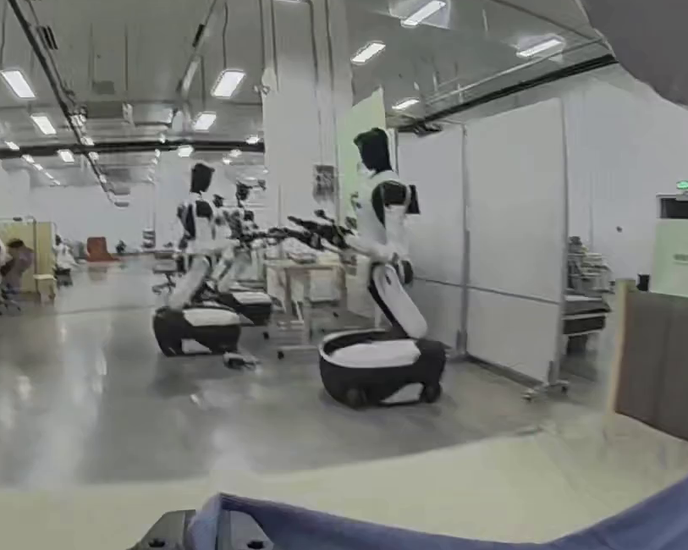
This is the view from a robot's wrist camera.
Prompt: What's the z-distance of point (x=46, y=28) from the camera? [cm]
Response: 642.3

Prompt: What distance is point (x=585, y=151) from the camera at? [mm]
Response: 8877

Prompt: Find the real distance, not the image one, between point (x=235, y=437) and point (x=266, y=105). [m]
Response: 5.283

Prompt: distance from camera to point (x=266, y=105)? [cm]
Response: 640.8

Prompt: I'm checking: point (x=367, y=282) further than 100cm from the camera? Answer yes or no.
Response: yes

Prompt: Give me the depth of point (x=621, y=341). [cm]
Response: 127.4

